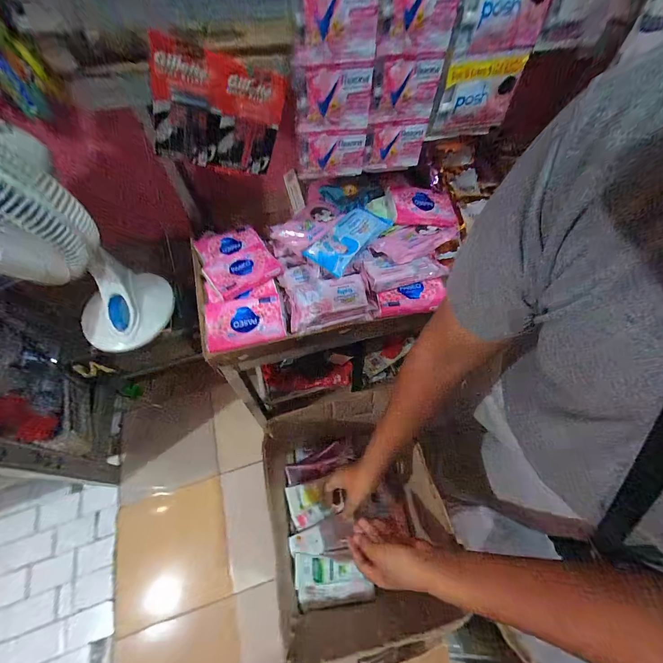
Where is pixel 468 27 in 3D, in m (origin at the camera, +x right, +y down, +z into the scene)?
(0.191, -0.423, 0.419)

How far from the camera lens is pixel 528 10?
0.419 metres

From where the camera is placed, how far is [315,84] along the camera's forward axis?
423mm

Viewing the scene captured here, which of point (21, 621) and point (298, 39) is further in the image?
point (21, 621)

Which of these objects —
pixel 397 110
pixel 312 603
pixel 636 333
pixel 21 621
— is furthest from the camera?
pixel 21 621

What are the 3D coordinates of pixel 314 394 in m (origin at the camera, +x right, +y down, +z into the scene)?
(-0.064, 0.239, 1.140)

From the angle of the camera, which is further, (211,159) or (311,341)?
(311,341)

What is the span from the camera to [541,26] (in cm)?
43.7

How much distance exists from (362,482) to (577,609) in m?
0.304

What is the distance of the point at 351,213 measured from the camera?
72.6cm

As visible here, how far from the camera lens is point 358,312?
645 millimetres

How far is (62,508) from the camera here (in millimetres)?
1187

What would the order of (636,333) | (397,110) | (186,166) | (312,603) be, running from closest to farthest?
(636,333) < (397,110) < (312,603) < (186,166)

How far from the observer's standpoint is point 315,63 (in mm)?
398

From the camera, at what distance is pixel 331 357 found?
1074 millimetres

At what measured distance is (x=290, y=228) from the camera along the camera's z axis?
0.717 meters

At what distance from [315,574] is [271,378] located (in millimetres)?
554

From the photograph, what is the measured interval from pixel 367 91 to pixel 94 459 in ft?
4.885

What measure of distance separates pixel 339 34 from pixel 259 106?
14.3cm

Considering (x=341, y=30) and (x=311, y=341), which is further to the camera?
(x=311, y=341)

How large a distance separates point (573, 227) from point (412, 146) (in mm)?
418

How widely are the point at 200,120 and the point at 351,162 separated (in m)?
0.243

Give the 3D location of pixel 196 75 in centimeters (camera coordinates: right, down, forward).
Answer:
(-17.2, -32.8, 38.6)
